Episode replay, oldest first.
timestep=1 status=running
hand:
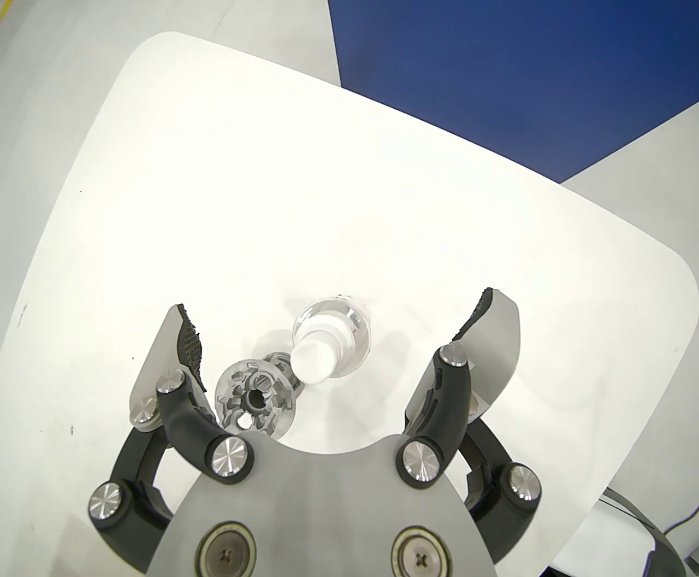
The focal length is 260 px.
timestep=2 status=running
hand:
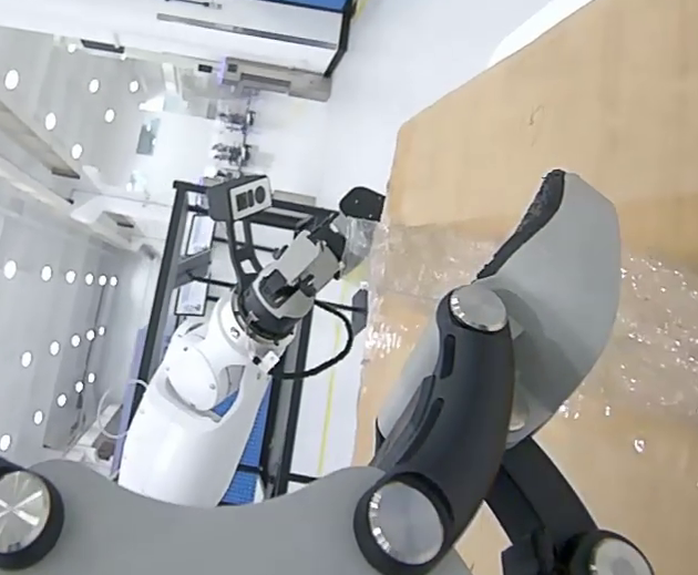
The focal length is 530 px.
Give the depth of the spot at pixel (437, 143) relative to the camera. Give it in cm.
I'd say 31.6 centimeters.
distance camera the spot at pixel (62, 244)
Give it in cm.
The depth is 604.4 centimeters.
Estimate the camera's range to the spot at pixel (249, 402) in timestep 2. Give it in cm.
Estimated at 55.2 centimeters.
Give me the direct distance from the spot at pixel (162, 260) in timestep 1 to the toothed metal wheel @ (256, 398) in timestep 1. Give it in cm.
Looks like 16.6 centimeters.
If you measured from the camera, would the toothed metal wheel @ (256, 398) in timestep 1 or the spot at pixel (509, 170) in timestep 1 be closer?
Pretty sure it's the toothed metal wheel @ (256, 398) in timestep 1.
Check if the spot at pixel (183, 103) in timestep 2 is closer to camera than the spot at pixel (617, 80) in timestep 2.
No
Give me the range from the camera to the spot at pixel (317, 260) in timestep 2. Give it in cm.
47.6 centimeters or so.
